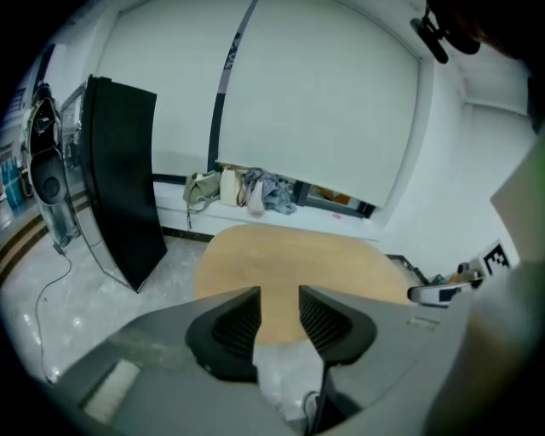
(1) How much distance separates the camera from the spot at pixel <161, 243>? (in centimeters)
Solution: 73.6 cm
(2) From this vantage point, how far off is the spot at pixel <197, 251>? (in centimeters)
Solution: 92.8 cm
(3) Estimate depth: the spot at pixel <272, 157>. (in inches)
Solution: 37.7 in
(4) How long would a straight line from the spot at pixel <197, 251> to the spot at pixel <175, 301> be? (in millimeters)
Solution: 435 mm
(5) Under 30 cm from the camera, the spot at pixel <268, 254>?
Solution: No
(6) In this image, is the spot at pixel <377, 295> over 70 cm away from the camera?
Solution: No
